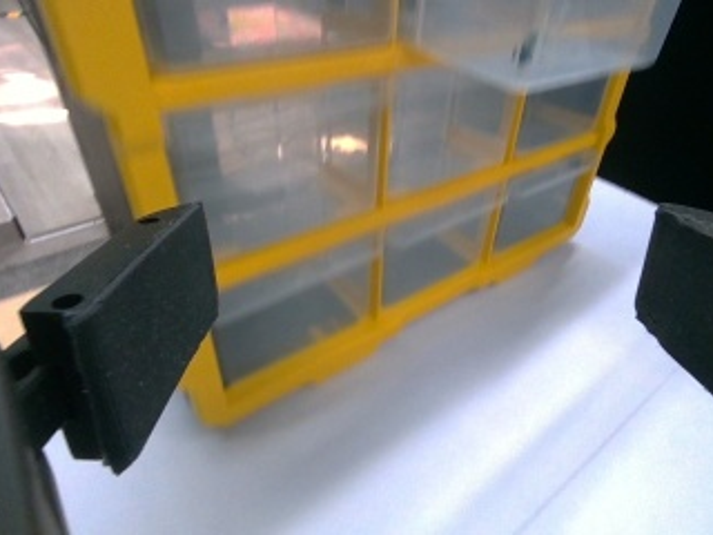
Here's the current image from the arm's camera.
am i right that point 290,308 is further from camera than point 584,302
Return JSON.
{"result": false}

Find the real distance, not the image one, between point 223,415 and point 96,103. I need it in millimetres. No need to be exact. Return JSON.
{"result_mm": 189}

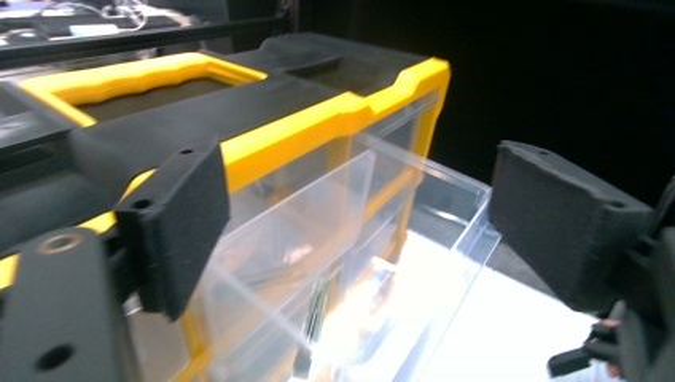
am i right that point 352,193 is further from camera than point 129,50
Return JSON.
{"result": false}

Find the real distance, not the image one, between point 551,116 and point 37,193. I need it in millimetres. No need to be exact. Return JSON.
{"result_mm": 849}

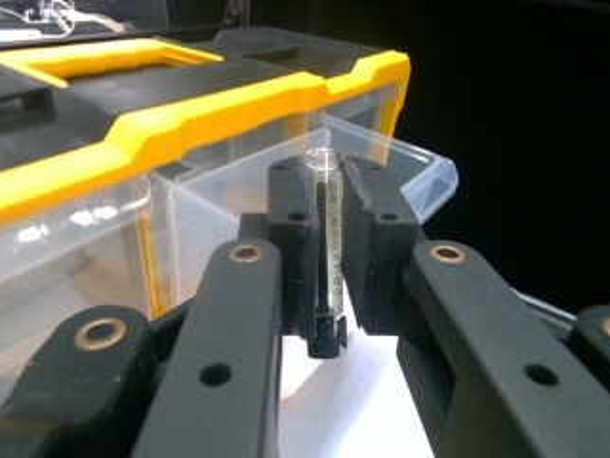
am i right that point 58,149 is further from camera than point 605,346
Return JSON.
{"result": true}

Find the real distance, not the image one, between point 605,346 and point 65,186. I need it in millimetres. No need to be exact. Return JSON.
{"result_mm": 146}

